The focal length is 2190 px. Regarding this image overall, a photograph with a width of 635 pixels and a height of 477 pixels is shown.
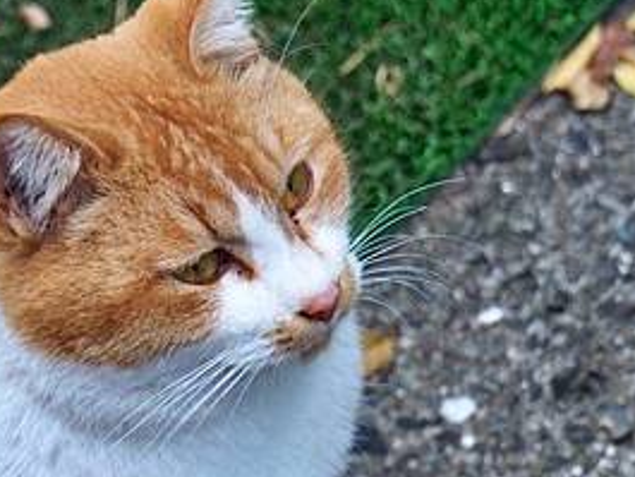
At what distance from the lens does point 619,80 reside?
330 cm

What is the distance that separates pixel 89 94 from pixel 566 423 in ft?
3.50

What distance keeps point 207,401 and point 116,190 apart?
225 millimetres

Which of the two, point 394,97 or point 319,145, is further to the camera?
point 394,97

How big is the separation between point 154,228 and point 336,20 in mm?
1441

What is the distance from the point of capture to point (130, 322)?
6.65 feet

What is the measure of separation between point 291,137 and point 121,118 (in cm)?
18

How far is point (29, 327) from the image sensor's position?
204 cm

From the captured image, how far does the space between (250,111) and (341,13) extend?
132cm

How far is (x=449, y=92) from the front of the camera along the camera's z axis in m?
3.32

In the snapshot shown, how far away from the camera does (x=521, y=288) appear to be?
3.09m

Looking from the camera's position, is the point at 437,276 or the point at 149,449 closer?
the point at 149,449

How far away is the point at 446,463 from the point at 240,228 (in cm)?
94

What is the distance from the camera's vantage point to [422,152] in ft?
10.6

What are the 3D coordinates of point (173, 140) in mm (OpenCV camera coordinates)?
(-136, -93, 2079)

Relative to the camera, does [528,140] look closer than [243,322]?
No

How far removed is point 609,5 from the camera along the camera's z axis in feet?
11.1

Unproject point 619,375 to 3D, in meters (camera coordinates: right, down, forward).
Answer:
(0.41, 0.18, 2.97)

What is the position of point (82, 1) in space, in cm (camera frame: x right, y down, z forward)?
(-37, -38, 348)

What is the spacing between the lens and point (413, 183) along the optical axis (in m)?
3.19

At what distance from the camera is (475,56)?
3359 millimetres
